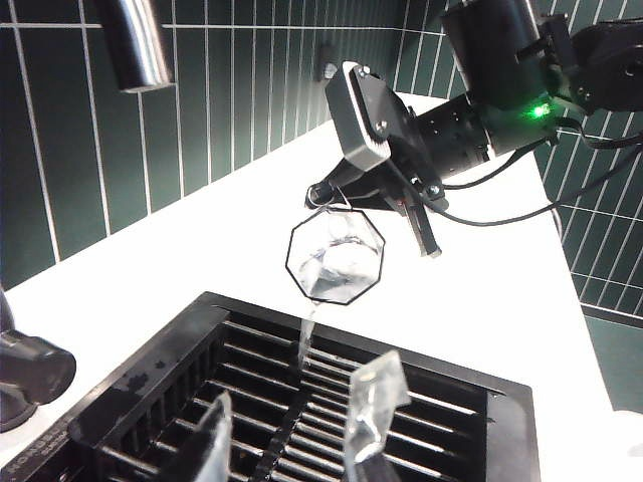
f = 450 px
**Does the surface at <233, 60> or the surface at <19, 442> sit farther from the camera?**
The surface at <233, 60>.

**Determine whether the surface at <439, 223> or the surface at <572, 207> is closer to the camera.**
The surface at <439, 223>.

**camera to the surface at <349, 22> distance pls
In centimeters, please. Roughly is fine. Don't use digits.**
One hundred twenty-two centimetres.

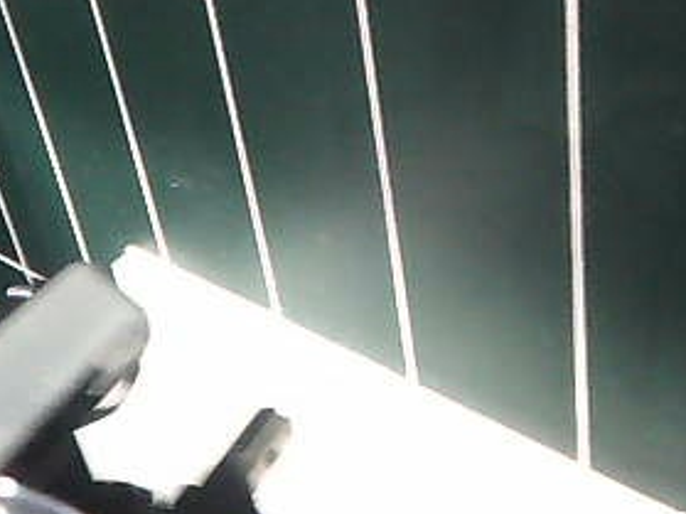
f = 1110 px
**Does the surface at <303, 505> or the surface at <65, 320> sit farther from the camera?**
The surface at <303, 505>.

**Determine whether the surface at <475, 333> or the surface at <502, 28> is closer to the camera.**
The surface at <502, 28>.

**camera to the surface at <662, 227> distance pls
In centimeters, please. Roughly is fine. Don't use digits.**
Thirty-two centimetres.

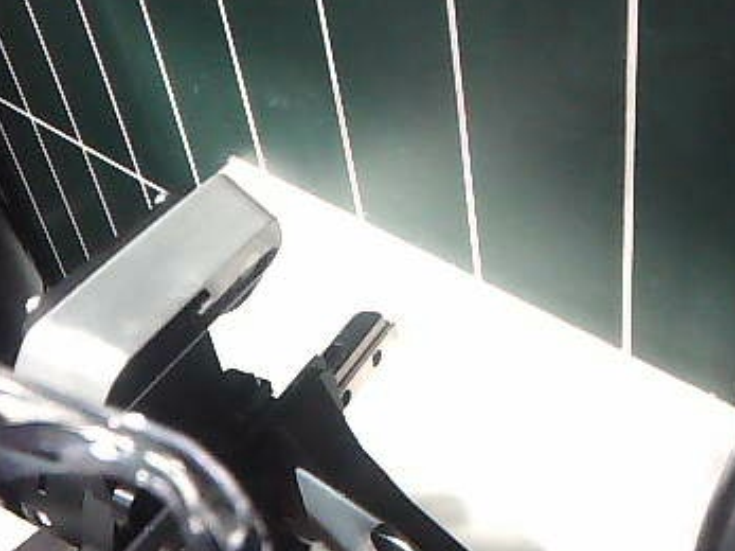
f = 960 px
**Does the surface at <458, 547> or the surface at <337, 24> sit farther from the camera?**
The surface at <337, 24>.

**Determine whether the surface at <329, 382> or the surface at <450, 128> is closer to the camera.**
The surface at <329, 382>.

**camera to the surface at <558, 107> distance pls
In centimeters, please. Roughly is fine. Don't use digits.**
Thirty-four centimetres.

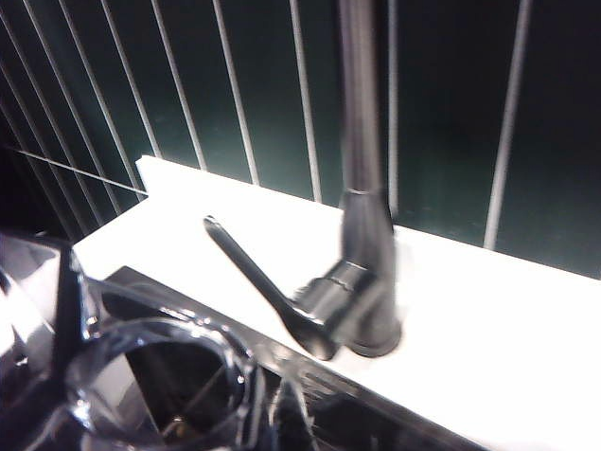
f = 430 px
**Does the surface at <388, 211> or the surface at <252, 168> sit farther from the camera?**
The surface at <252, 168>.

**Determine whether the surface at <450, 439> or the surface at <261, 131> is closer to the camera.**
The surface at <450, 439>.

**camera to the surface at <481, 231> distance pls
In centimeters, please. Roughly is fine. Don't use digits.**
Thirty-two centimetres.

